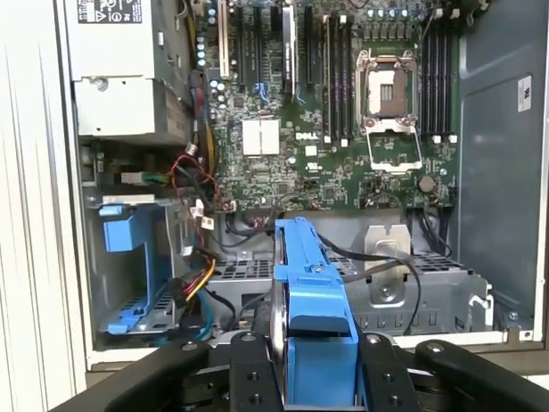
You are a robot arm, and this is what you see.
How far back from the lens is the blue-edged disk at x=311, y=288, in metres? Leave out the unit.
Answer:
0.117
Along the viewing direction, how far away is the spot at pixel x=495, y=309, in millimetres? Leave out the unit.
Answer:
336
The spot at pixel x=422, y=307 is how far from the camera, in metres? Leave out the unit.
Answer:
0.371
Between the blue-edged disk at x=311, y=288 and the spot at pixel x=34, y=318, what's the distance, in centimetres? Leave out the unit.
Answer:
49.1
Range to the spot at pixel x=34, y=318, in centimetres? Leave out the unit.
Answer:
46.0
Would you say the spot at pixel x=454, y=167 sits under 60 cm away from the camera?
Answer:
Yes.
